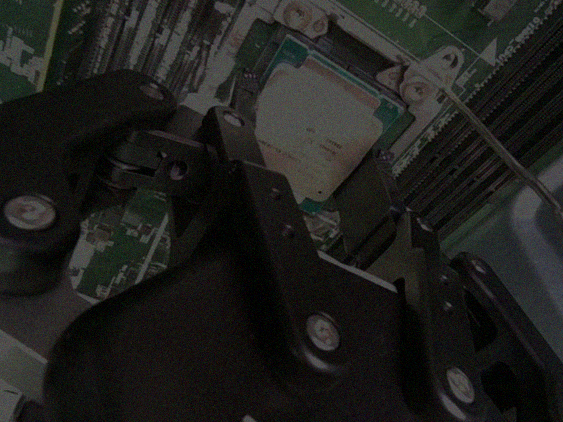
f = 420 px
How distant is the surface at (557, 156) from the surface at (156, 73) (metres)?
~0.152m

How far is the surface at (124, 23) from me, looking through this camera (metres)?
~0.131m

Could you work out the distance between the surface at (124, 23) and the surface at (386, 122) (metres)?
~0.092m

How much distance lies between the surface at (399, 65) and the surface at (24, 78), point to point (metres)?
~0.129m

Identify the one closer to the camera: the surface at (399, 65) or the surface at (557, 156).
The surface at (399, 65)

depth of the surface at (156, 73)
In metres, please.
~0.141m

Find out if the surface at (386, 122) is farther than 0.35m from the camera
No

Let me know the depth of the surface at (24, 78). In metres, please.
~0.146m

